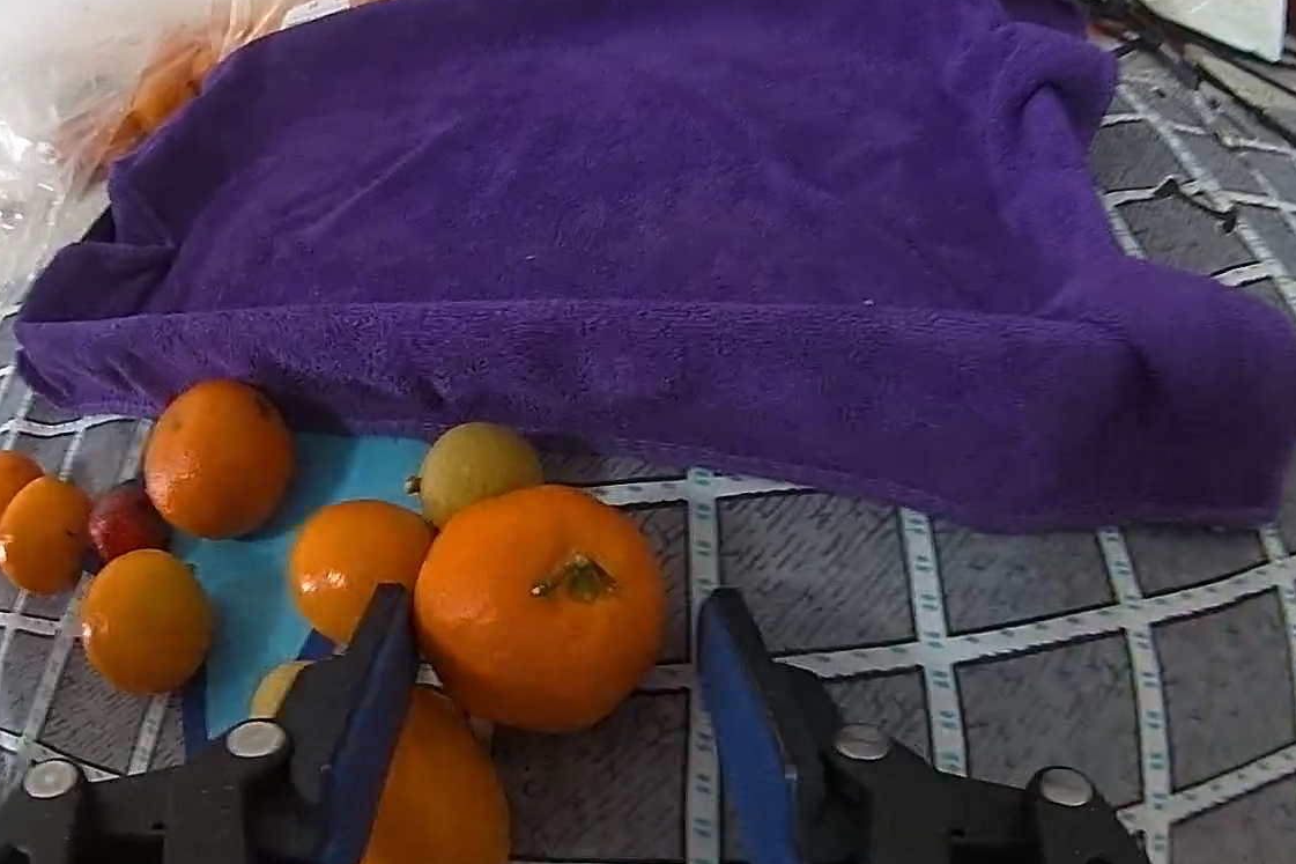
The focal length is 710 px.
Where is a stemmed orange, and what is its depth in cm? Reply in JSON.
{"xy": [539, 607], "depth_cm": 10.1}
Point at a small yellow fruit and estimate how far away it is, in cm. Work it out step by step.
Pixel: (480, 469)
Endpoints: (411, 494), (526, 443)
Size in the image = √((526 − 411)² + (494 − 443)²) = 126 px
True size ≈ 2.5 cm
Depth = focal length × true size / size in the image = 710 × 2.5 / 126 = 14.1 cm
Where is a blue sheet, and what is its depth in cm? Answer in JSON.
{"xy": [251, 570], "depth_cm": 16.1}
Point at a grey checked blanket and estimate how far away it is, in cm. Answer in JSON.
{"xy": [1125, 677], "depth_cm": 9.3}
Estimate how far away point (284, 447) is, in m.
0.164
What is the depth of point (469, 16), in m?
0.270
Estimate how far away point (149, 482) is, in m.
0.157
